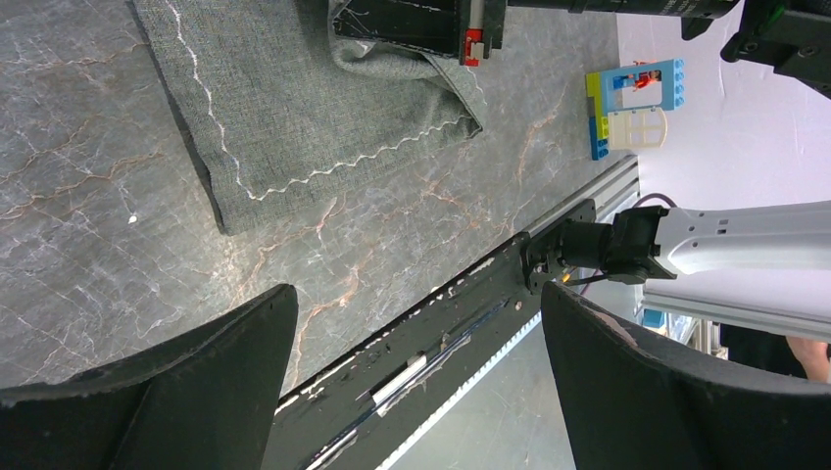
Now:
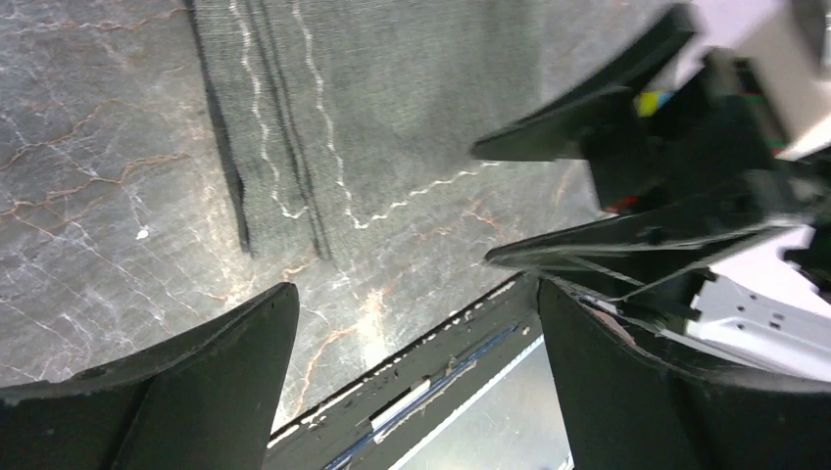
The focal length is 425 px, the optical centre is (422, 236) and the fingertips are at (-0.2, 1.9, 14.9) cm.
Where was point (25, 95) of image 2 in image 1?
[33, 116]
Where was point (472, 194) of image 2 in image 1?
[426, 175]
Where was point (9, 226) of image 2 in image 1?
[29, 215]
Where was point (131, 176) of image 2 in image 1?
[118, 173]
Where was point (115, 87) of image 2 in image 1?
[97, 105]
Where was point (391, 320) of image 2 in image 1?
[372, 295]
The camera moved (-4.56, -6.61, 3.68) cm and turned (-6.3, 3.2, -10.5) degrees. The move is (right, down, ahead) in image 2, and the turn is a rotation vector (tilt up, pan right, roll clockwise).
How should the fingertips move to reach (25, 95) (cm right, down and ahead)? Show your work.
Match in image 1: (33, 116)
Lens distortion: small
Corrected for the turn = (33, 116) rotated by (6.3, -3.2, 10.5) degrees = (2, -25)
Parallax in y = -25 - 95 = -120 px
Pixels from centre = -25 - 236 = -261 px
Depth = (focal length · move down - pixels from centre · move ahead) / parallax = (425 · (-6.61) - (-261) · 3.68) / (-120) = (-2809.25 - (-960.48)) / (-120) = -1848.77 / (-120) = 15.4 cm
Right of the camera = (x - centre x) · depth / focal length = (25 - 422) · 15.4 / 425 = -14.4 cm
Down from the camera = (y - centre y) · depth / focal length = (95 - 236) · 15.4 / 425 = -5.1 cm
From the fingertips = (right, down, depth) - fingertips = (-14.4, -5.1, 15.4) - (-0.2, 1.9, 14.9) = (-14.2, -7.0, 0.5) cm
Between the fingers? no
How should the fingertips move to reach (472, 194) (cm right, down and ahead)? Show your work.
Match in image 1: (426, 175)
Lens distortion: small
Corrected for the turn = (426, 175) rotated by (6.3, -3.2, 10.5) degrees = (418, 126)
Parallax in y = 126 - 194 = -68 px
Pixels from centre = 126 - 236 = -110 px
Depth = (focal length · move down - pixels from centre · move ahead) / parallax = (425 · (-6.61) - (-110) · 3.68) / (-68) = (-2809.25 - (-404.8)) / (-68) = -2404.45 / (-68) = 35.4 cm
Right of the camera = (x - centre x) · depth / focal length = (472 - 422) · 35.4 / 425 = 4.2 cm
Down from the camera = (y - centre y) · depth / focal length = (194 - 236) · 35.4 / 425 = -3.5 cm
From the fingertips = (right, down, depth) - fingertips = (4.2, -3.5, 35.4) - (-0.2, 1.9, 14.9) = (4.4, -5.4, 20.5) cm
Between the fingers? no
